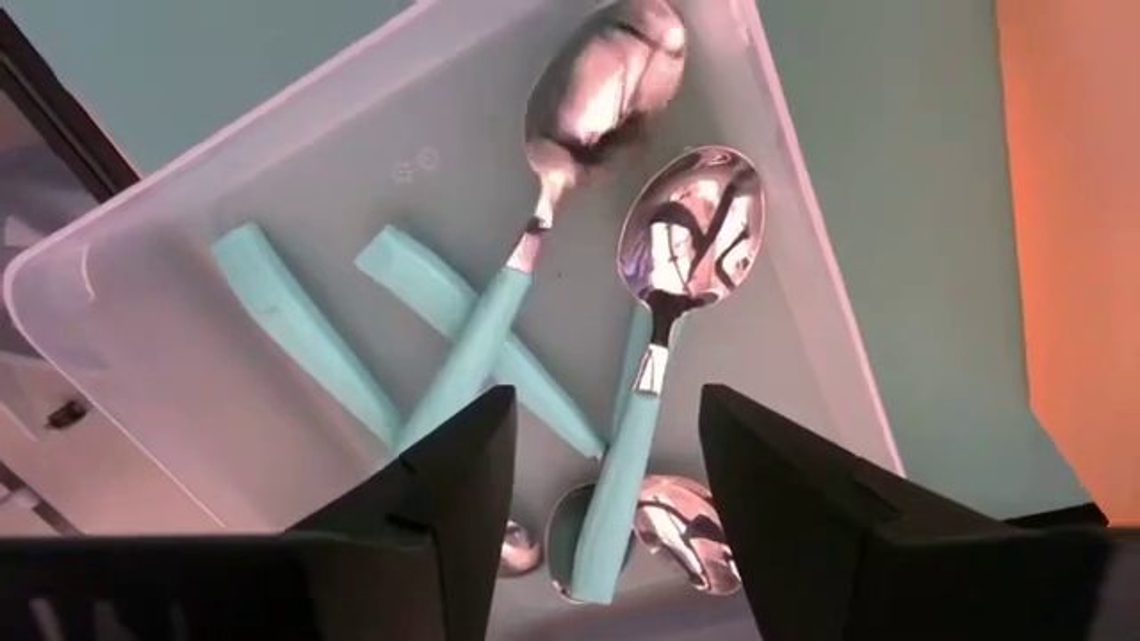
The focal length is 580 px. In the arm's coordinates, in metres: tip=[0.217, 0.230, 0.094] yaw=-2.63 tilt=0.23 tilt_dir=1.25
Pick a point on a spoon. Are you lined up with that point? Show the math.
Spoon: at (695, 221)
Spot straight below the gripper: (644, 269)
Error right in the picture ≈ 0.012 m
Error up in the picture ≈ 0.016 m
Picture right, in the arm's axes = (cos(yaw), sin(yaw)) = (cos(-2.63), sin(-2.63)) = (-0.872, -0.490)
Picture up, in the arm's axes = (-sin(yaw), cos(yaw)) = (0.490, -0.872)
Move = error right · picture right + error up · picture up = 0.012 · (-0.872, -0.490) + 0.016 · (0.490, -0.872) = (-0.003, -0.020) m
Goal = tip + move = (0.217, 0.230) + (-0.003, -0.020) = (0.214, 0.210) m
Distance to move = √((-0.003)² + (-0.020)²) = 0.02022 m
Lined up (within 0.02 m)? 0.02022 ≥ 0.02, so no
